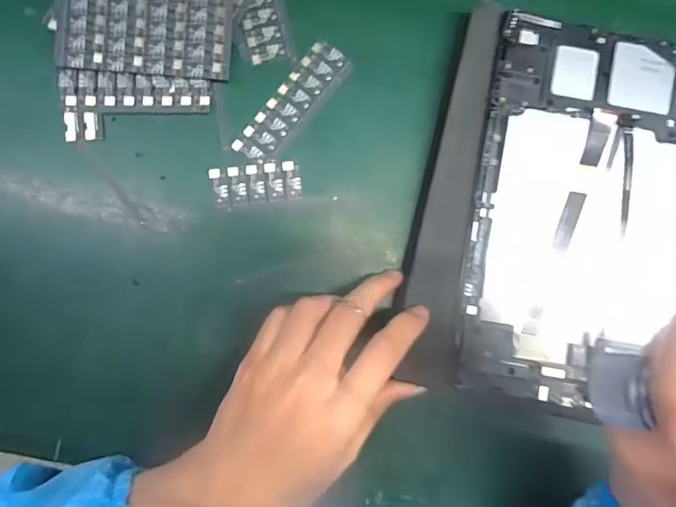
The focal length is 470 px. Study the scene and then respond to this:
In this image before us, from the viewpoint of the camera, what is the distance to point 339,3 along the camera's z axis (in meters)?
0.321

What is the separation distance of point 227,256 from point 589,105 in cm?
25.8

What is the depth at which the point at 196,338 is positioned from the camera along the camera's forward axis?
1.015ft

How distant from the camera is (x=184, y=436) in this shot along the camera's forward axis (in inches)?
11.96

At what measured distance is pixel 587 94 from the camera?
0.309 metres

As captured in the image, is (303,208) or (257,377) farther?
(303,208)

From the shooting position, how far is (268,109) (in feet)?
1.044

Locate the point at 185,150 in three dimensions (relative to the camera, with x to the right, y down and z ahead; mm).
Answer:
(-102, -69, 315)

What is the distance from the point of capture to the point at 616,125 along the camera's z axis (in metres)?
0.307

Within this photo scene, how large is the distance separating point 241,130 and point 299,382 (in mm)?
170

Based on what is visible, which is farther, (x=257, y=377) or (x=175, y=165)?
(x=175, y=165)

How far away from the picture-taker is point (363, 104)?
0.318 metres

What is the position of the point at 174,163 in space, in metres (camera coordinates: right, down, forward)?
(-0.110, -0.061, 0.315)

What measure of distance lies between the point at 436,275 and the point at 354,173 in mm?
88

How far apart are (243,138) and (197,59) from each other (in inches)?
2.29

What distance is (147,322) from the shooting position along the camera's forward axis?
311 mm

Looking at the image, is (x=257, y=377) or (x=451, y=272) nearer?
(x=257, y=377)

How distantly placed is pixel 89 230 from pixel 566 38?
0.336m

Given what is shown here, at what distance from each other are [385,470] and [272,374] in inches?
4.64

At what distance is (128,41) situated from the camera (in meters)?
0.307

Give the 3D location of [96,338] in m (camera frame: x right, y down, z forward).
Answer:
(-0.161, 0.056, 0.313)
